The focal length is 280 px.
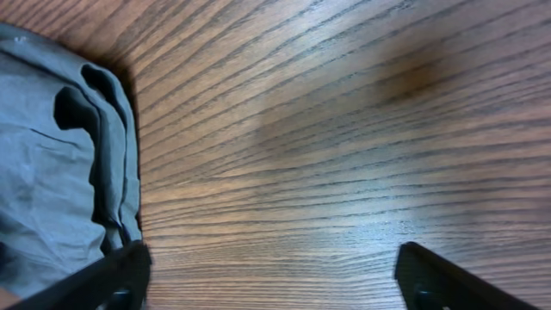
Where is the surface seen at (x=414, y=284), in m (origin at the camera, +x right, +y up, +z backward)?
(0.043, -0.040, -0.084)

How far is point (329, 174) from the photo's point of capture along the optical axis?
159 mm

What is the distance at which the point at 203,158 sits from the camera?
18.3 cm

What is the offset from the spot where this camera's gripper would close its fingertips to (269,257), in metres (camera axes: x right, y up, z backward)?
(-0.002, -0.039, -0.104)

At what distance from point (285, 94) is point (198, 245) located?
14.0 cm

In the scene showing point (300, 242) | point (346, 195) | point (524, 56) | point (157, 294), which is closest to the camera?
point (524, 56)

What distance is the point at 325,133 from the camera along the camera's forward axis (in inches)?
5.95

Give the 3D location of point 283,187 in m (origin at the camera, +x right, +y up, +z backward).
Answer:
(0.007, -0.021, -0.172)

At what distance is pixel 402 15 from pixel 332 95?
4.5cm

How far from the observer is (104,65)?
17.9 cm

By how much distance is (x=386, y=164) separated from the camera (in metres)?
0.15

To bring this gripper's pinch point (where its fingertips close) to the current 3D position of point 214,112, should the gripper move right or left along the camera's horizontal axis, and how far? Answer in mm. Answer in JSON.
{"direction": "left", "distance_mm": 35}

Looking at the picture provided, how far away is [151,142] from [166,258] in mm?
107

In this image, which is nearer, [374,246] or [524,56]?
[524,56]

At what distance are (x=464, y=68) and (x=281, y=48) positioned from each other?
8.3cm

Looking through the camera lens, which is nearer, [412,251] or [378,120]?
[412,251]

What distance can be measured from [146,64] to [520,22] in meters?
0.18

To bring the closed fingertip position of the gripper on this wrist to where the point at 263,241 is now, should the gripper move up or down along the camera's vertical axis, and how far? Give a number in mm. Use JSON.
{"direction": "down", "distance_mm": 26}

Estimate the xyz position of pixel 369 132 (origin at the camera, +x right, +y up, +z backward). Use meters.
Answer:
(0.050, 0.011, -0.143)

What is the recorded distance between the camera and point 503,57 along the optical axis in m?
0.12

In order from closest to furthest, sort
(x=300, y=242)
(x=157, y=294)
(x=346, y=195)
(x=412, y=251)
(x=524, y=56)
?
(x=412, y=251), (x=524, y=56), (x=346, y=195), (x=300, y=242), (x=157, y=294)

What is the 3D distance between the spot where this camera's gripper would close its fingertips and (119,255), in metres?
0.05

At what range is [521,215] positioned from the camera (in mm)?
136

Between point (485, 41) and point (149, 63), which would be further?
point (149, 63)

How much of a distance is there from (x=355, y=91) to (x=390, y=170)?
0.151 feet

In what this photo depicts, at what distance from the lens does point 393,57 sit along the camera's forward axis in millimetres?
127

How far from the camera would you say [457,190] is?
0.462 ft
